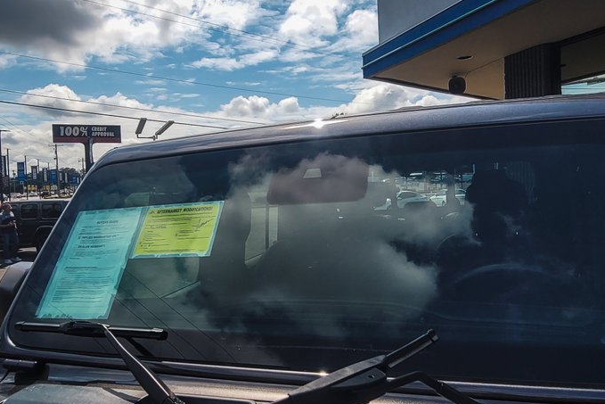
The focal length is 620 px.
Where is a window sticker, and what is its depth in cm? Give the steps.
Position in the image: (91, 265)
Opposite edges: (60, 317), (123, 209)
Span in pixels = √((123 - 60)² + (317 - 209)²) = 125 px
True span ≈ 27.5 cm
Depth = focal length · true span / span in pixels = 620 · 27.5 / 125 = 136.4 cm
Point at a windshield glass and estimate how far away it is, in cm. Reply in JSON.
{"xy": [422, 258], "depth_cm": 120.8}
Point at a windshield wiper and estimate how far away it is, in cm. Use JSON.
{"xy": [130, 361], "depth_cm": 106.2}
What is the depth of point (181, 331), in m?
1.22
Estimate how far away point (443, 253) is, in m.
1.20
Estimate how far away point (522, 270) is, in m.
1.13
